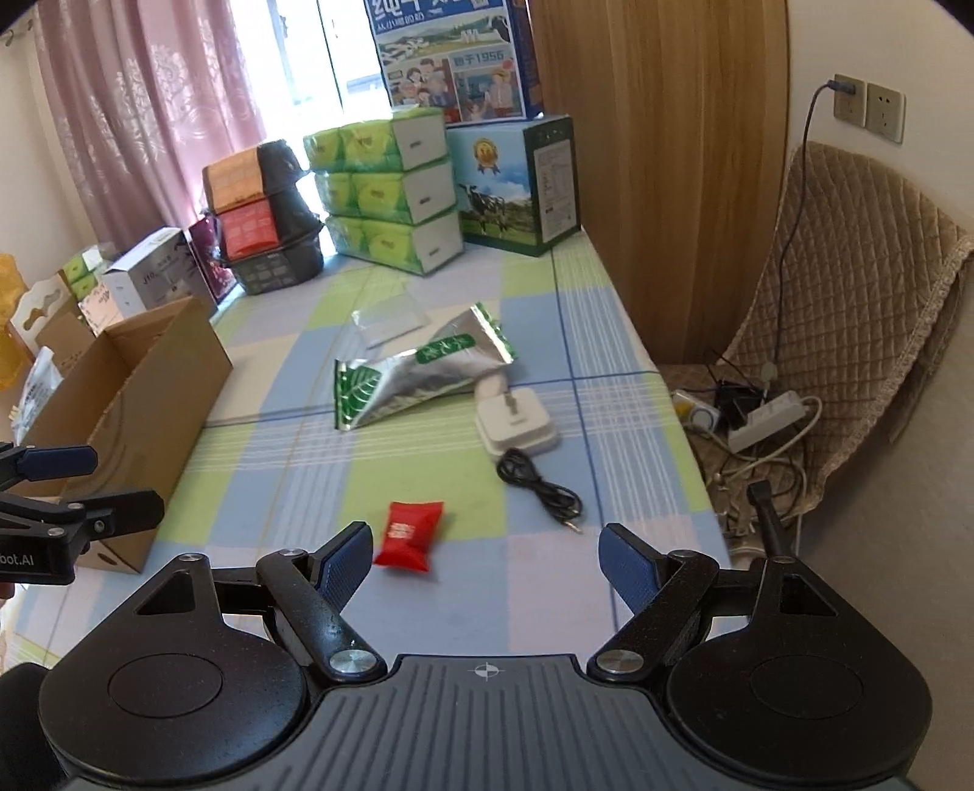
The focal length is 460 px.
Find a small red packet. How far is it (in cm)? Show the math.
Location: (409, 534)
Edge pixels: (384, 527), (435, 540)
Size in the image = √((435 - 384)² + (540 - 527)²) = 53 px
Physical size ≈ 4.0 cm
Distance from the camera = focal length · physical size / size in the image = 460 · 4.0 / 53 = 34.7 cm
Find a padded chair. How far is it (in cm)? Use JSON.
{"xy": [853, 292], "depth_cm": 51.5}
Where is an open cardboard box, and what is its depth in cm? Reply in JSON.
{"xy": [131, 378], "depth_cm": 37.4}
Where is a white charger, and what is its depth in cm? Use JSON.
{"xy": [516, 426], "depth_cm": 39.3}
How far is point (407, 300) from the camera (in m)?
0.62
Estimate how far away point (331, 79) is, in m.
1.29
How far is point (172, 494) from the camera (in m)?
0.43
